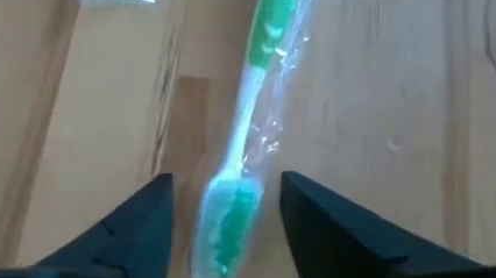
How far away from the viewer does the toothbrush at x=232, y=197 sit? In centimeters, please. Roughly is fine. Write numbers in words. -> Ten centimetres
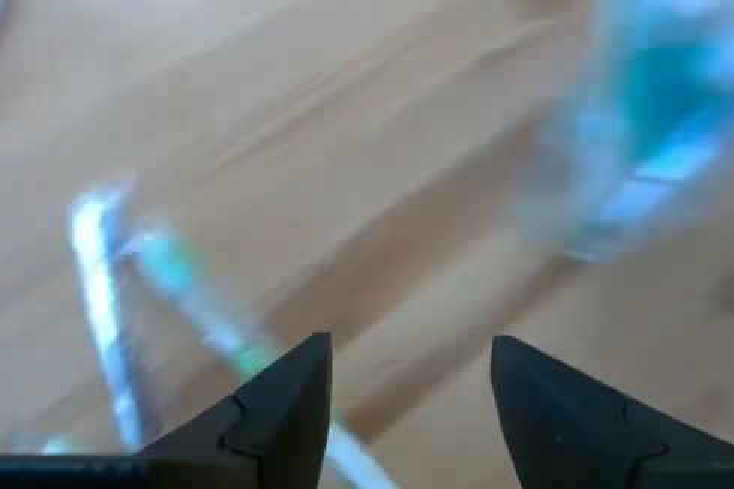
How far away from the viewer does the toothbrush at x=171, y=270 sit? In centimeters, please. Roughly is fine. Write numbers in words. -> Twenty-four centimetres
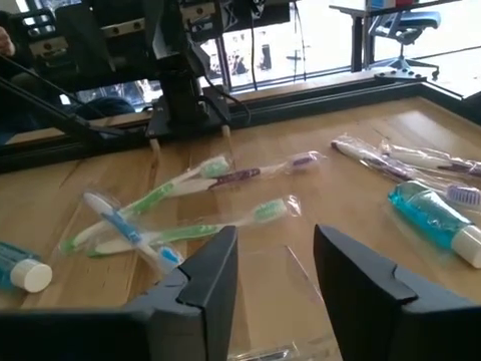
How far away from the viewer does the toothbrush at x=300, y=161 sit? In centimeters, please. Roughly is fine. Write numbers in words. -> Thirty-eight centimetres
